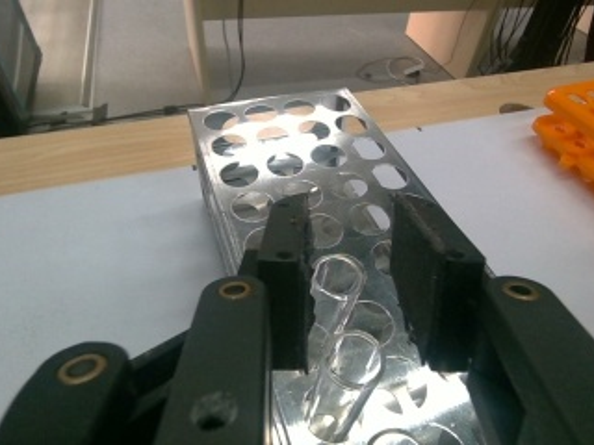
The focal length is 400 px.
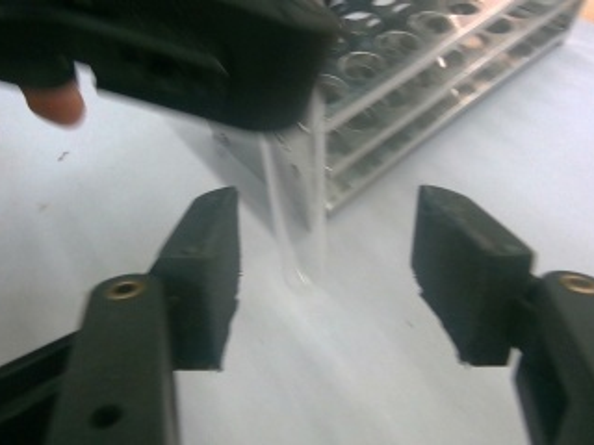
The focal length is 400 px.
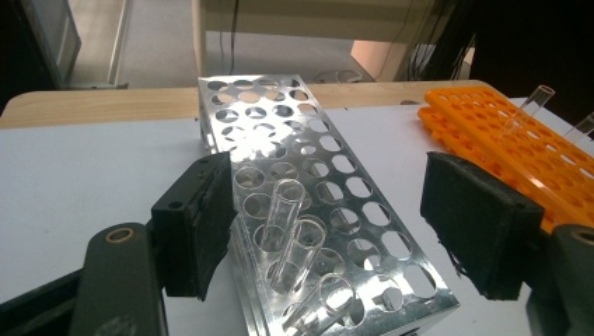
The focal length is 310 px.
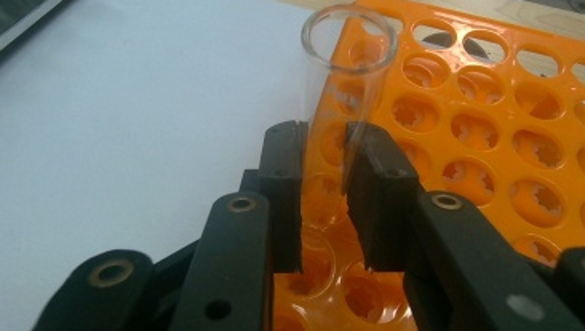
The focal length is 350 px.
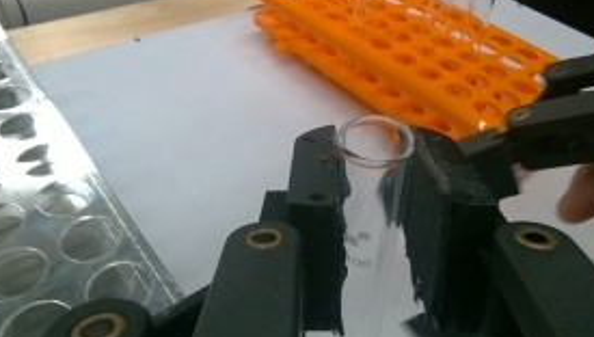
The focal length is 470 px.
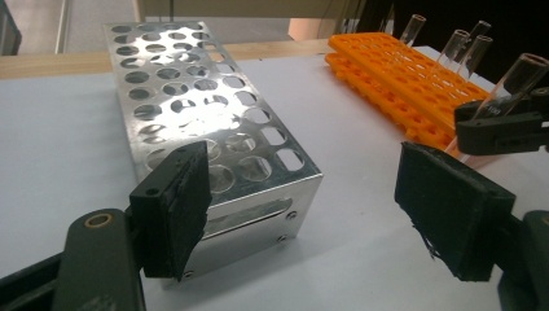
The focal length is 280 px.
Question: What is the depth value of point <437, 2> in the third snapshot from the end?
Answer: 26.2 centimeters.

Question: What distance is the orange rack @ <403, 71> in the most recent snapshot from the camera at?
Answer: 37.0 centimeters.

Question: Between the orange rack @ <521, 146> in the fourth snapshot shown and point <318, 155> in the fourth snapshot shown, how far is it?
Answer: 9.0 centimeters.

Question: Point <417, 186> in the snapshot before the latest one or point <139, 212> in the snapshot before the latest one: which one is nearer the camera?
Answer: Point <417, 186> in the snapshot before the latest one.

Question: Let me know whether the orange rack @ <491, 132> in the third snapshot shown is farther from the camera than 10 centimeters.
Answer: Yes.

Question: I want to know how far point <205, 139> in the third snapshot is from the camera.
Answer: 27.9 centimeters.

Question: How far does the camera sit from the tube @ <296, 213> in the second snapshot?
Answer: 22.3 centimeters.

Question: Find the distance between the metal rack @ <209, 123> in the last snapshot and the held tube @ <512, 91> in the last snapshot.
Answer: 19.5 centimeters.

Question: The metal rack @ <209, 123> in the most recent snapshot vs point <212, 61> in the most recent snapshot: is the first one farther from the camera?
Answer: No.

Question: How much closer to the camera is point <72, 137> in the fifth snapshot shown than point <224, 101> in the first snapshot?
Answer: 137.2 centimeters.

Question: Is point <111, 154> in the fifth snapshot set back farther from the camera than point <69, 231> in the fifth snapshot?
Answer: Yes.

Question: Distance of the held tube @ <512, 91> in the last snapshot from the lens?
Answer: 17.6 centimeters.

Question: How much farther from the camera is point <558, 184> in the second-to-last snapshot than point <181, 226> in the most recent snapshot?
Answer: 22.9 centimeters.

